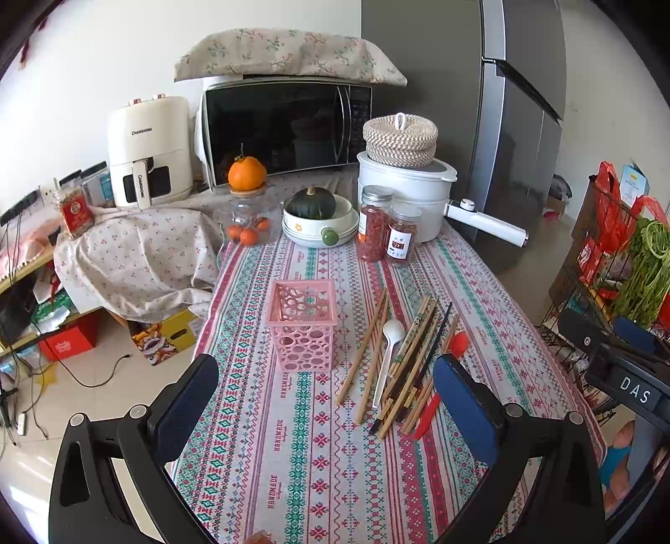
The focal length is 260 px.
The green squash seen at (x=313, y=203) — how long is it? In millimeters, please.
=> ~107 mm.
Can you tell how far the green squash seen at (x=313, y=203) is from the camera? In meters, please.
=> ~0.513 m.
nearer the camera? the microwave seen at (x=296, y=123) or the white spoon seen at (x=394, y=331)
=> The white spoon.
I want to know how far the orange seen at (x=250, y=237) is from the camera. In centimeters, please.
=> ~54.5 cm.
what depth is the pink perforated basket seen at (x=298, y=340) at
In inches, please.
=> ~11.1 in.
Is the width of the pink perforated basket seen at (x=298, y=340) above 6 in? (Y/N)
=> N.
